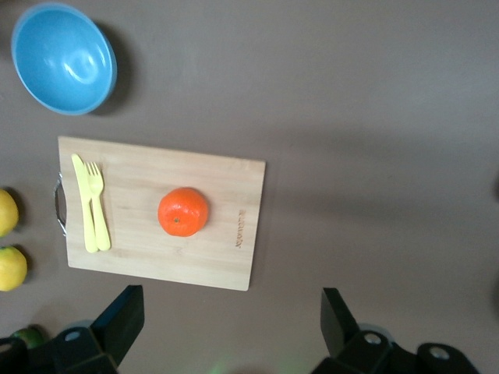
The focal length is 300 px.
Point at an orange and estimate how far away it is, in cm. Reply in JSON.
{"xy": [182, 209], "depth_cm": 44.2}
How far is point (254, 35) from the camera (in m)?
0.430
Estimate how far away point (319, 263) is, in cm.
53.5
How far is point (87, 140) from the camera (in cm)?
47.3
